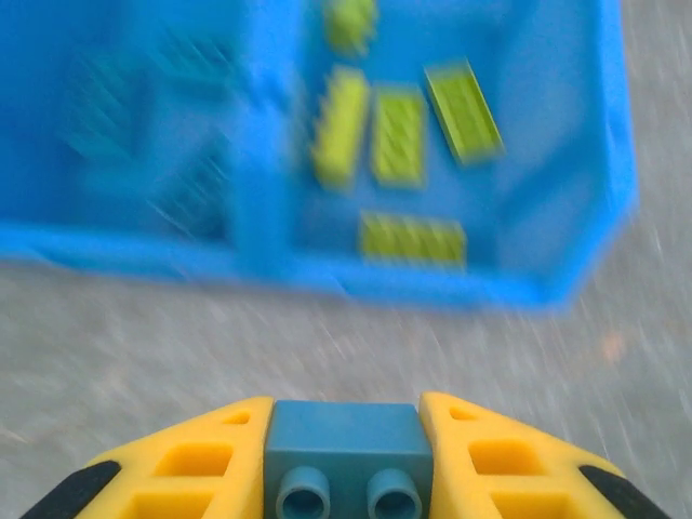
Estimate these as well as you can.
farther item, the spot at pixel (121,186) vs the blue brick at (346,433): spot at pixel (121,186)
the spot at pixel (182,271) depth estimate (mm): 220
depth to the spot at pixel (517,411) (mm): 252
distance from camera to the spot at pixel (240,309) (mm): 263
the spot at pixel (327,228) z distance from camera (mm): 274
